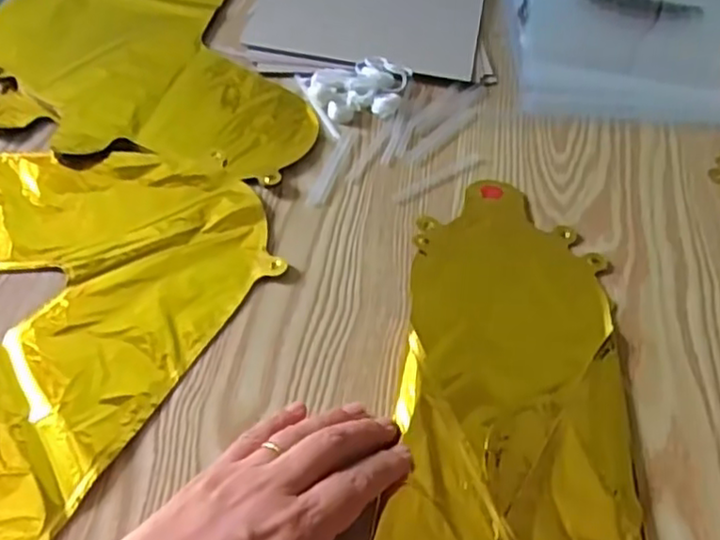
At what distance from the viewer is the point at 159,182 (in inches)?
18.39

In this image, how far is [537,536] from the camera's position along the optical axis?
32.5 cm

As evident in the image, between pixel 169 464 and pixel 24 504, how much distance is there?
0.223ft

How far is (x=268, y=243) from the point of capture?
1.439 ft

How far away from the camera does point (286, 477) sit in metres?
0.294

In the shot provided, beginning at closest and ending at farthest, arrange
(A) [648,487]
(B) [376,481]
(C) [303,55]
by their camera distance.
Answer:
(B) [376,481] < (A) [648,487] < (C) [303,55]

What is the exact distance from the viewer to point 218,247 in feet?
1.423

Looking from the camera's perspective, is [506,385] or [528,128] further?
[528,128]

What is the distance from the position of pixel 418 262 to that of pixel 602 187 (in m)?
0.160

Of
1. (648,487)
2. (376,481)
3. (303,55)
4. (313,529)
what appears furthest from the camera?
(303,55)

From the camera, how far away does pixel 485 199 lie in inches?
18.72

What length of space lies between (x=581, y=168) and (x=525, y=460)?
0.248 meters

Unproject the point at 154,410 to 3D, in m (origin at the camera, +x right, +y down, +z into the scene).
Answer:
(-0.108, 0.074, 0.360)

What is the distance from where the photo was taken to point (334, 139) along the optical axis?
0.510m

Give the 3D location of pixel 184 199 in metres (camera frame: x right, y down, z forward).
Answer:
(-0.118, -0.047, 0.458)

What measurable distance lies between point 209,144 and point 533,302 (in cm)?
25.6

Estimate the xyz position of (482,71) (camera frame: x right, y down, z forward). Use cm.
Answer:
(10.2, -16.6, 57.0)

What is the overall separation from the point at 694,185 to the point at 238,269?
336 millimetres

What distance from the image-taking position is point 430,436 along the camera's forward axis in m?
0.349

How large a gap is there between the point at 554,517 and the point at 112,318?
26.4cm

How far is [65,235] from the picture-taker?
43.6cm

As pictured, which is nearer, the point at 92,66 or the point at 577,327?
the point at 577,327

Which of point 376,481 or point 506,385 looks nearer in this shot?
point 376,481
